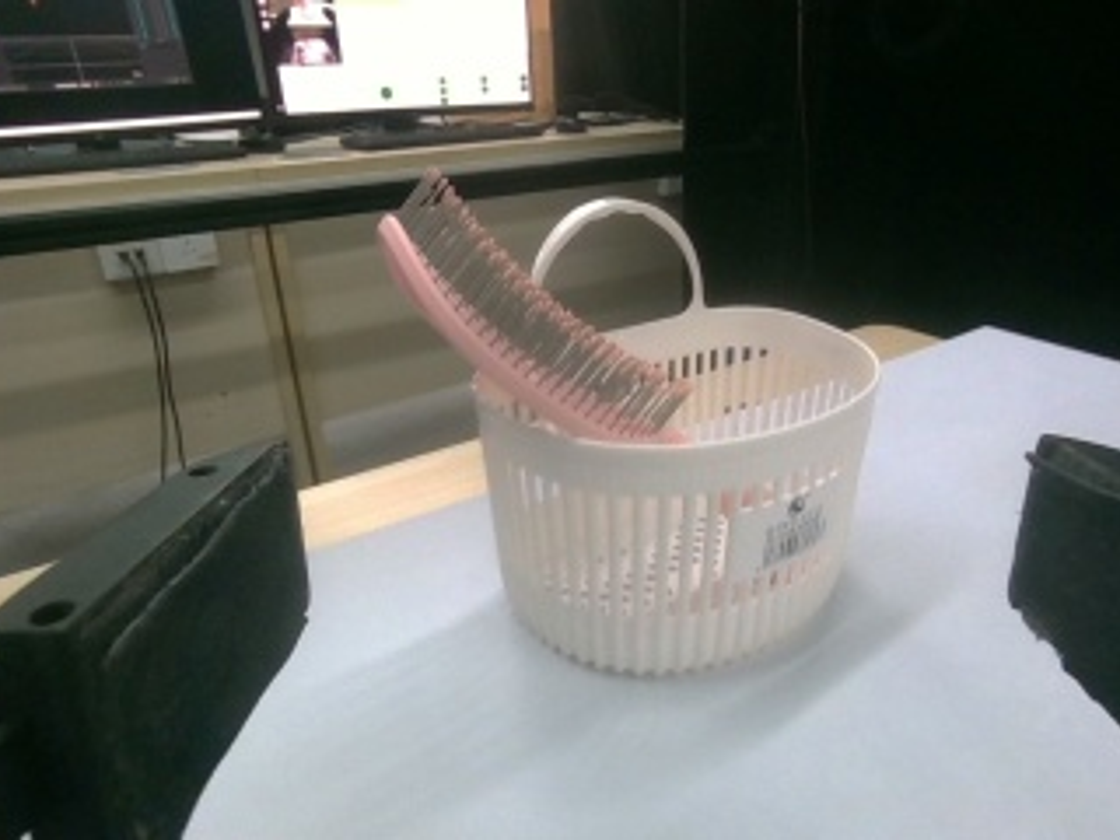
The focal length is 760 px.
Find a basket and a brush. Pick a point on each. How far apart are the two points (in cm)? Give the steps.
Basket: at (670, 544), depth: about 24.9 cm
Brush: at (603, 393), depth: about 25.1 cm
Offset across the image: about 5.4 cm
Depth offset = 25.1 - 24.9 = 0.2 cm
Distance = sqrt(offset across the image^2 + depth offset^2) = sqrt(5.4^2 + 0.2^2) = 5.4 cm
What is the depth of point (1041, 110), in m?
1.044
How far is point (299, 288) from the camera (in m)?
1.410
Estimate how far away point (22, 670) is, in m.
0.056
